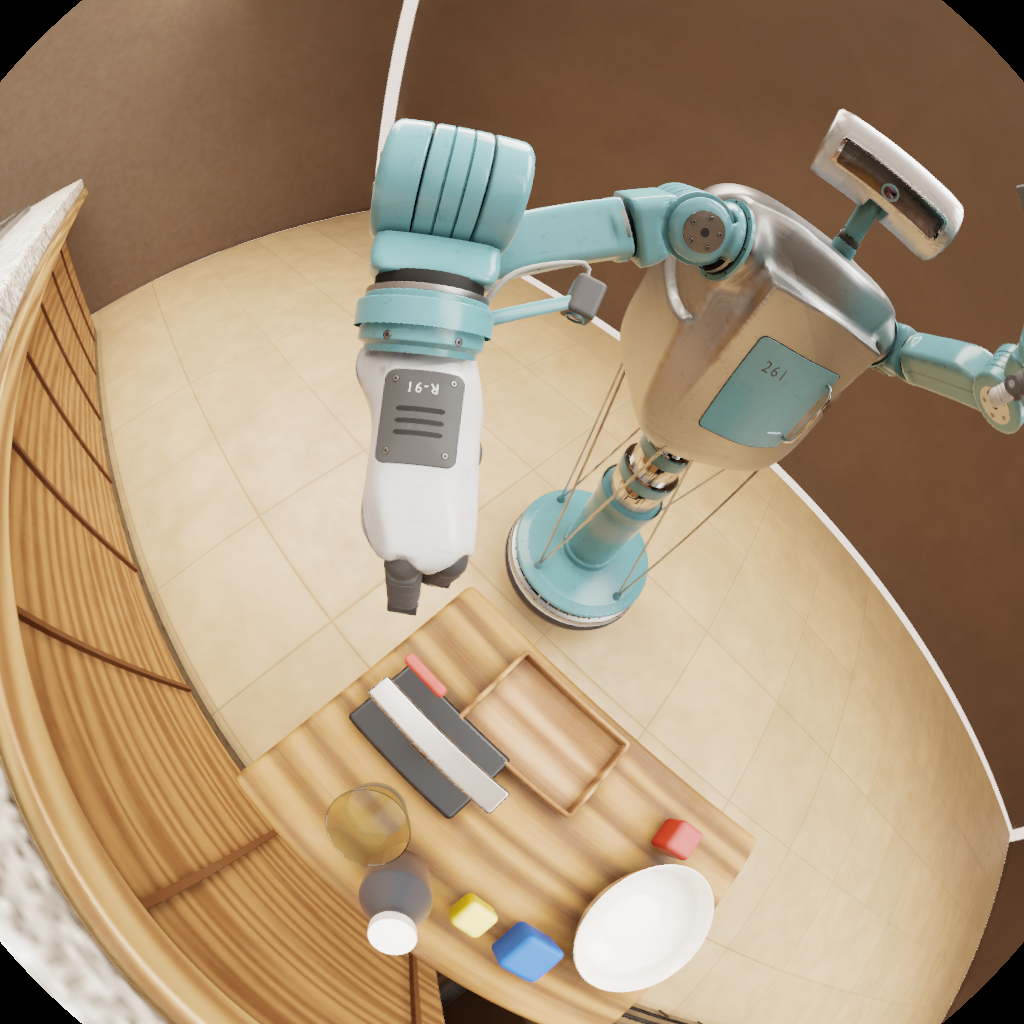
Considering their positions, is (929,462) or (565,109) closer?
(929,462)

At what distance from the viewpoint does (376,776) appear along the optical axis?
359 millimetres

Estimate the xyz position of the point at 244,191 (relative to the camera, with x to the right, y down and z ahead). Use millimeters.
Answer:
(-2176, -2607, 2014)

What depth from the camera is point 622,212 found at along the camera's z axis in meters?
0.343

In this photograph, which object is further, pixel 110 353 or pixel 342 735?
pixel 110 353

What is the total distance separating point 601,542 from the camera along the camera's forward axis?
1.048 meters

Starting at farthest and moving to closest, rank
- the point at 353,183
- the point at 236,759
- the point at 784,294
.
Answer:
the point at 353,183
the point at 236,759
the point at 784,294

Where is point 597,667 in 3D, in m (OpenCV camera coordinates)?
(0.294, 0.535, 1.297)

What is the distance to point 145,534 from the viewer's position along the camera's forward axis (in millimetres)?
1108

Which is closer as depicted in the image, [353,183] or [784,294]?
[784,294]

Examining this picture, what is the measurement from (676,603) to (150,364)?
2.967 m

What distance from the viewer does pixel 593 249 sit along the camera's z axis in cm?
36.7

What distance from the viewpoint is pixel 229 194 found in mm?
1934

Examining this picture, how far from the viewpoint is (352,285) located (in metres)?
2.206

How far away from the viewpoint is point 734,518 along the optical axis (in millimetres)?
1847

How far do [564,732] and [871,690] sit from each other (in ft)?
7.735

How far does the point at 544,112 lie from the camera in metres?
1.756

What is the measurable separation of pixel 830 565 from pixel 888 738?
1.162 m

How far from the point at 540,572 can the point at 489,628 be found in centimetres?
66.6

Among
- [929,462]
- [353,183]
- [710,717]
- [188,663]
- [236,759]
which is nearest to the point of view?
[236,759]

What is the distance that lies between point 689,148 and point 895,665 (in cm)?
335.3

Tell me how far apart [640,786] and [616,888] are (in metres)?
0.140

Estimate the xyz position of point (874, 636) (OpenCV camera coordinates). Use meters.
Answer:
(2.229, 0.766, 1.683)
